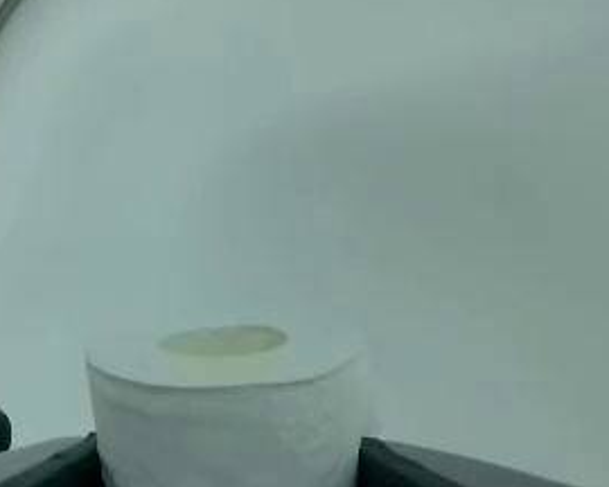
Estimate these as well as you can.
As seen in the photo, which lies farther from the camera: pixel [413, 21] or pixel [490, 280]?
=> Probably pixel [413, 21].
Tell me the distance between pixel [260, 156] and pixel [413, 21].
=> Around 7.4 inches, point to point.
Calculate the distance from pixel [215, 424] to pixel [271, 314].
=> Best guess: 9.2 inches.
How far do you reckon pixel [224, 305] is from pixel [339, 328]?
=> Around 4.5 inches, point to point.
Find the depth of pixel [224, 305].
=> 12.3 inches.
